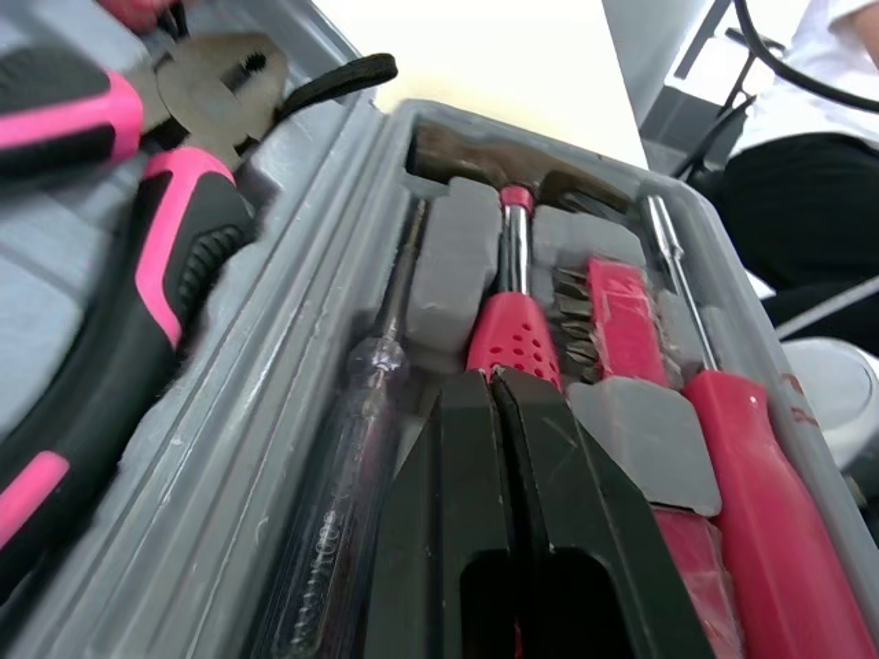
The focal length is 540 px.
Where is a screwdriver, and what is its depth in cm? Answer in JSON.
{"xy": [312, 618], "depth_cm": 7.7}
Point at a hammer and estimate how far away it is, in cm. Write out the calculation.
Pixel: (441, 157)
Edge pixels: (412, 147), (630, 198)
Apparent size = √((630 - 412)² + (198 - 147)²) = 224 px
Actual size ≈ 7.6 cm
Depth = focal length × actual size / apparent size = 540 × 7.6 / 224 = 18.3 cm
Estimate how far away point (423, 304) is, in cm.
12.4
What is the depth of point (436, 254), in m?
0.136
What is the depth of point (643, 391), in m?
0.119
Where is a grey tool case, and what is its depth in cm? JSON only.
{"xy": [162, 575], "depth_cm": 7.2}
